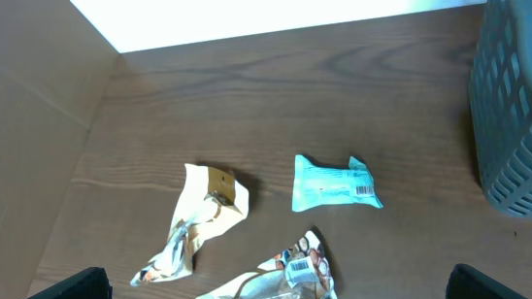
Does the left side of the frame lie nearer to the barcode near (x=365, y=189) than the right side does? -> no
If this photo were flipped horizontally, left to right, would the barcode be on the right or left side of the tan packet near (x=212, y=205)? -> left
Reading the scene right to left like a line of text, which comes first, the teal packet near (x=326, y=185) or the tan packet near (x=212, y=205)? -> the teal packet
